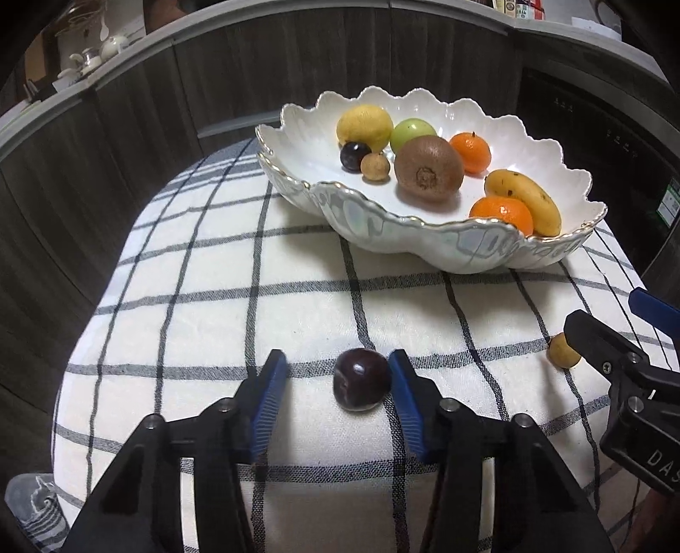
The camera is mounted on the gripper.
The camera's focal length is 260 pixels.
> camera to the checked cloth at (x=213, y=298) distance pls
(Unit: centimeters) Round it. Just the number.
15
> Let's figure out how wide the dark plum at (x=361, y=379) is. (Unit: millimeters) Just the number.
25
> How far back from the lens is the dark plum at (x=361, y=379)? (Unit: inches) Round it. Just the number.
4
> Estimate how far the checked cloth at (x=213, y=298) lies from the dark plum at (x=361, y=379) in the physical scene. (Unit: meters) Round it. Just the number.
0.11
